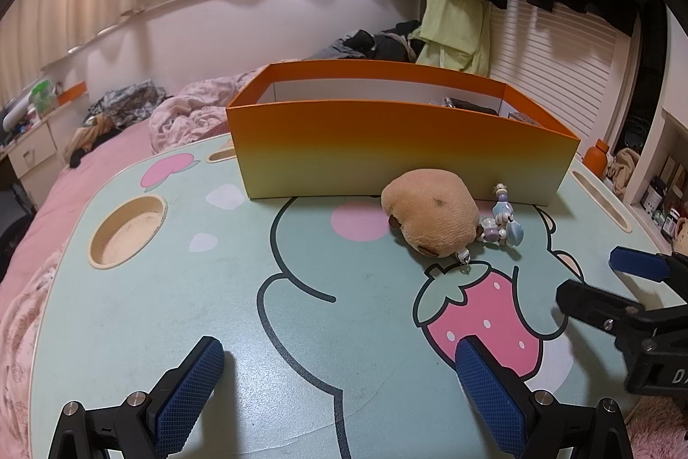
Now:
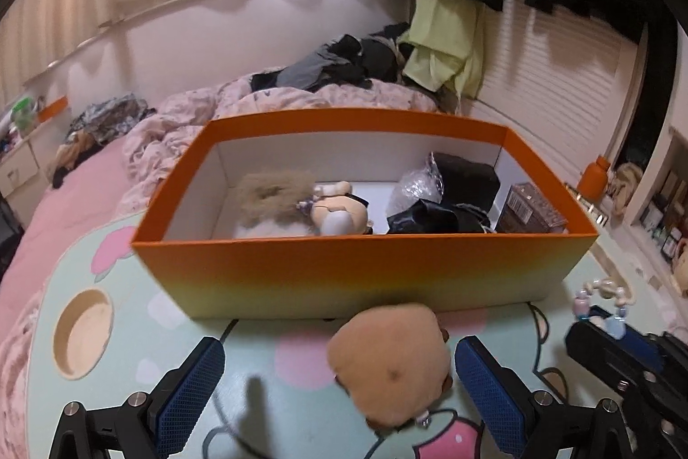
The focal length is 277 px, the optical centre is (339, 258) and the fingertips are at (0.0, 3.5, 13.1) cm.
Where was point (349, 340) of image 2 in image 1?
[400, 182]
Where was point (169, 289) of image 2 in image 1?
[242, 161]
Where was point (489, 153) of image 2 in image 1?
[492, 102]
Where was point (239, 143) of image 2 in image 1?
[290, 84]
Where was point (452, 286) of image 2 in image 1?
[473, 163]
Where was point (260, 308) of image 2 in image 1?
[321, 177]
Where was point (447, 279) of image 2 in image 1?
[469, 153]
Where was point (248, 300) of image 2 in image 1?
[313, 168]
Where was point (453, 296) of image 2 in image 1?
[474, 179]
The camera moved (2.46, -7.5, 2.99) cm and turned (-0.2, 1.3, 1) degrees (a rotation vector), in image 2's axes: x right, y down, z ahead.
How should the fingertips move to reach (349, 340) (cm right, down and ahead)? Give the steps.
Same point in image 1: (400, 182)
Lens distortion: small
Corrected for the turn = (400, 182) rotated by (0.2, -1.3, -1) degrees = (392, 180)
Shift in y = 180 - 340 = -160 px
Pixels from centre = 180 - 258 = -78 px
Depth = (focal length * move down - pixels from centre * move ahead) / shift = (277 * (-7.5) - (-78) * 2.99) / (-160) = (-2077.5 - (-233.22)) / (-160) = -1844.28 / (-160) = 11.5 cm
Right of the camera = (x - centre x) * depth / focal length = (349 - 339) * 11.5 / 277 = 0.4 cm
Down from the camera = (y - centre y) * depth / focal length = (340 - 258) * 11.5 / 277 = 3.4 cm
From the fingertips = (right, down, depth) - fingertips = (0.4, 3.4, 11.5) - (0.0, 3.5, 13.1) = (0.4, -0.1, -1.6) cm
Is that point where the fingertips would close? yes
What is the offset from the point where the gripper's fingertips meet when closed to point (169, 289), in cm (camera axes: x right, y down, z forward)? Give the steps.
Same point in image 1: (242, 161)
Lens distortion: too large to triangulate
Depth ≈ 11.7 cm
Right of the camera ≈ -8.3 cm
Down from the camera ≈ 1.5 cm
From the fingertips = (right, down, depth) - fingertips = (-8.3, 1.5, 11.7) - (0.0, 3.5, 13.1) = (-8.3, -2.0, -1.4) cm
Is that point where the fingertips would close? no
